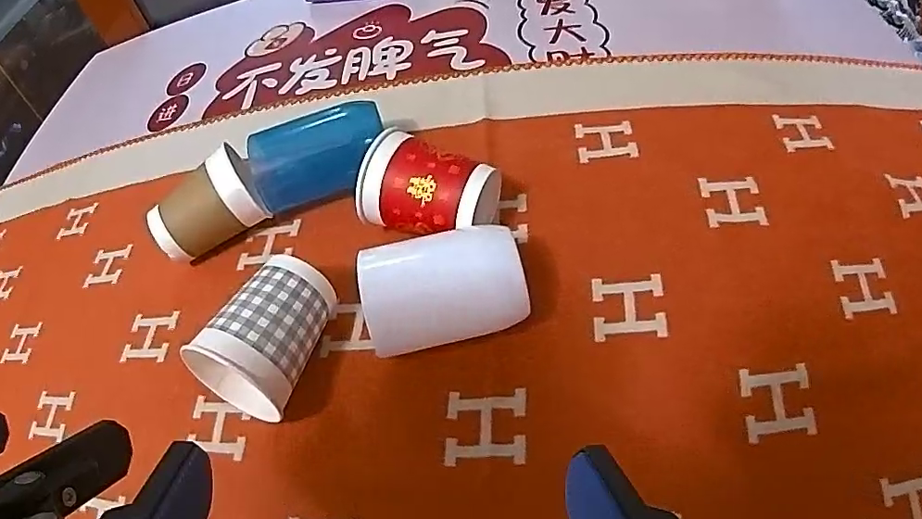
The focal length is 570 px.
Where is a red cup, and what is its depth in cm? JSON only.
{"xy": [411, 185], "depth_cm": 36.4}
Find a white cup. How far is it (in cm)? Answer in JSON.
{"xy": [453, 286], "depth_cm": 32.2}
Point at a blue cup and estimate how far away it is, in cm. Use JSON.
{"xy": [304, 160], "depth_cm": 42.1}
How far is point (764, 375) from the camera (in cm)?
28.6
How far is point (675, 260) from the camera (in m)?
0.34
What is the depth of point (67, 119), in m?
0.74
